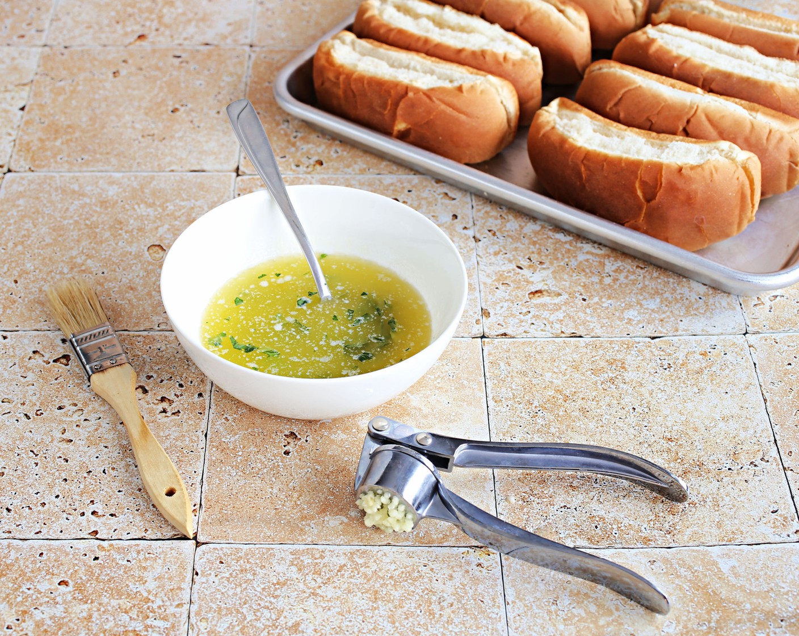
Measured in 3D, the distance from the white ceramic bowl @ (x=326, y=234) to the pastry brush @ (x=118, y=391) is 13.8 cm.
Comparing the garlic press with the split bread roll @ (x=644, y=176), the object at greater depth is the split bread roll.
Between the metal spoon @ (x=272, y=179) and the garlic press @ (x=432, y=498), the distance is 19.6 cm.
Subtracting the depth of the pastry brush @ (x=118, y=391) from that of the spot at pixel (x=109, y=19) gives 27.8 cm.
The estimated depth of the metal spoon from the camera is 61.6 cm.
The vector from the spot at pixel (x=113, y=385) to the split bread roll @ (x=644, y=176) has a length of 30.6 cm.
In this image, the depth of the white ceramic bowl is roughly 62.8 cm.
